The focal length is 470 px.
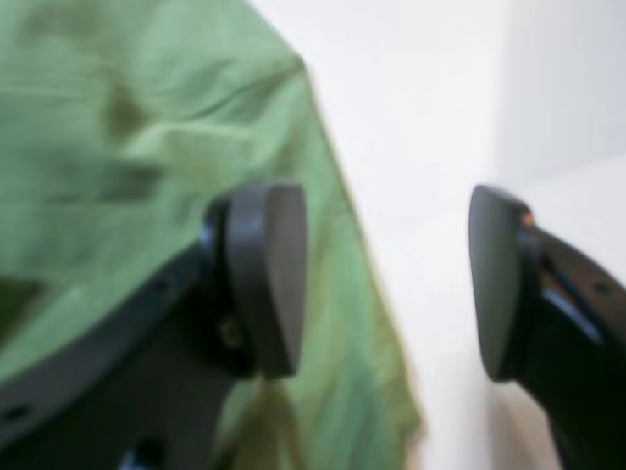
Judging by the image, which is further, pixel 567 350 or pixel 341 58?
pixel 341 58

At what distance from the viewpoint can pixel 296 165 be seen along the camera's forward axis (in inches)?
8.16

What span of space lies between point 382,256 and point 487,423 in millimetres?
78

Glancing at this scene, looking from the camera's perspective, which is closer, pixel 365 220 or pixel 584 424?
pixel 584 424

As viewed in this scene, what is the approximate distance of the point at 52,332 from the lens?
0.200 meters

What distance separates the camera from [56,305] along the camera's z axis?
204 mm

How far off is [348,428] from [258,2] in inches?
7.81

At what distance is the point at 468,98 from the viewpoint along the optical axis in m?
0.209

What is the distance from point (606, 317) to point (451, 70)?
17.7cm

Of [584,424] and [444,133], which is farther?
[444,133]

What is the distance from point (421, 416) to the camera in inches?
6.80

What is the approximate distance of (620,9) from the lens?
0.215m

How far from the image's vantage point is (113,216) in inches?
8.26

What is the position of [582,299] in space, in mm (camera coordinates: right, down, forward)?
(43, 10, 68)

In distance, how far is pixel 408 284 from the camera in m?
0.187

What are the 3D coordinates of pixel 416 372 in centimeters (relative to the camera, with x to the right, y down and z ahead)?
(4.1, 5.4, 17.7)

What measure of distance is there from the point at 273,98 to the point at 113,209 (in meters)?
0.083

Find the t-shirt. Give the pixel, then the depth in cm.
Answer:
(96, 140), 22.0 cm
